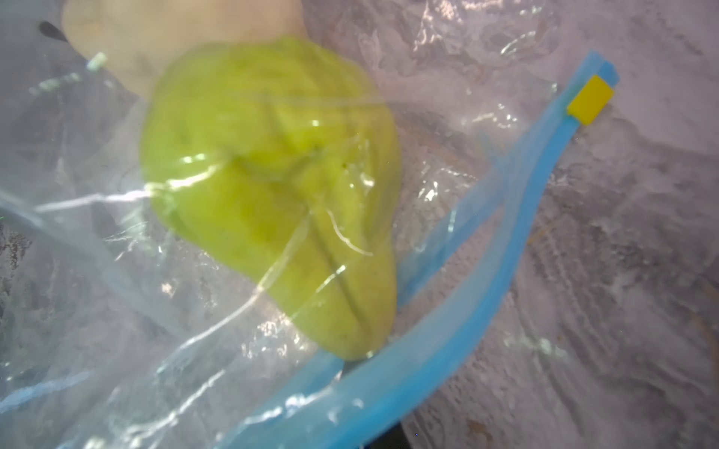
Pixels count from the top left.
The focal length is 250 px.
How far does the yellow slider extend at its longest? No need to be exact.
roughly 15 mm
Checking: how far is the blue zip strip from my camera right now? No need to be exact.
roughly 95 mm
